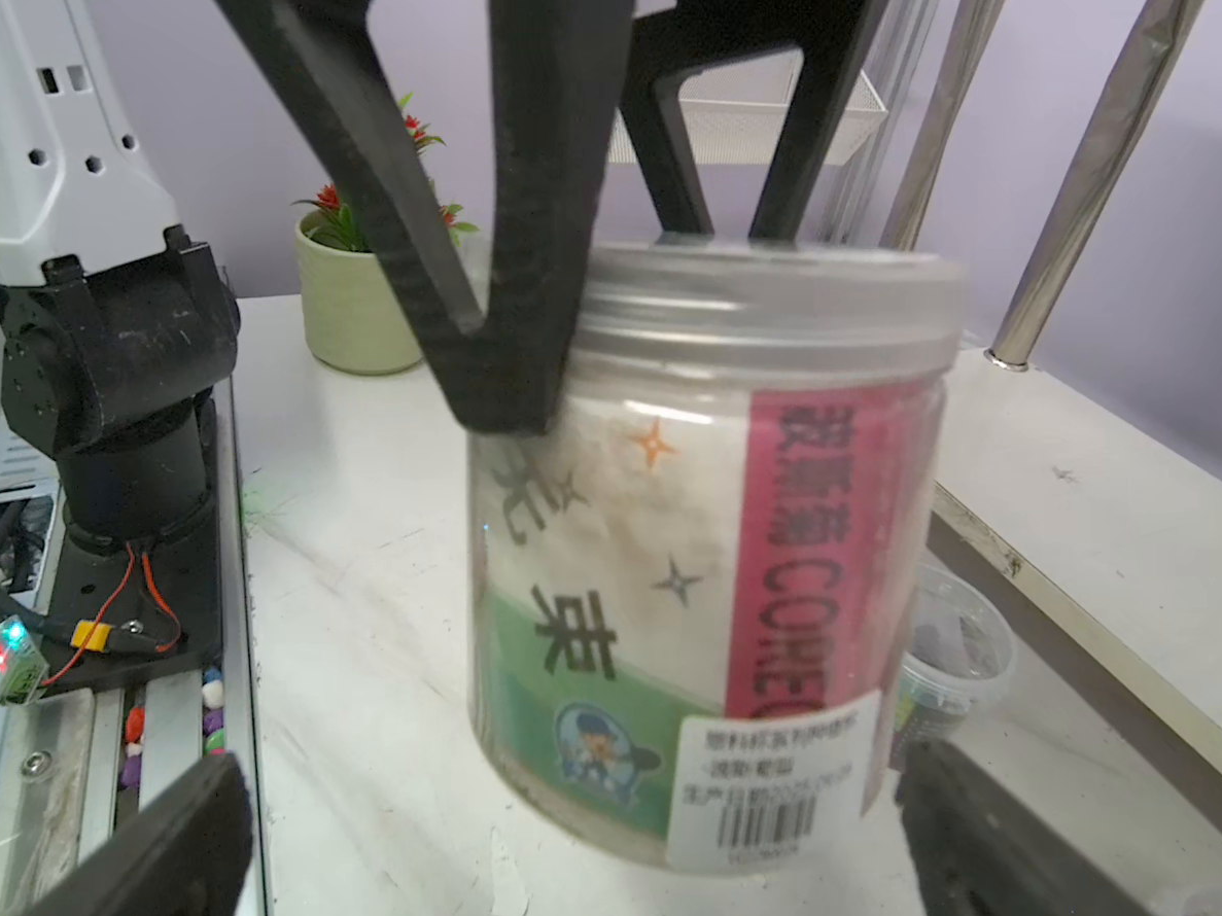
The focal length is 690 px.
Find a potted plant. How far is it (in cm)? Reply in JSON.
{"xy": [352, 319], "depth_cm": 48.7}
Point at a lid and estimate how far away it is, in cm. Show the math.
Position in the image: (696, 303)
Opposite edges: (584, 296), (962, 322)
Size in the image = √((962 − 584)² + (322 − 296)²) = 379 px
Real size ≈ 5.1 cm
Distance from the camera = focal length × real size ÷ size in the image = 690 × 5.1 ÷ 379 = 9.3 cm
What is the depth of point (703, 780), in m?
0.100
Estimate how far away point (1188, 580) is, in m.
0.349
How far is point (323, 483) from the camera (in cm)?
42.0
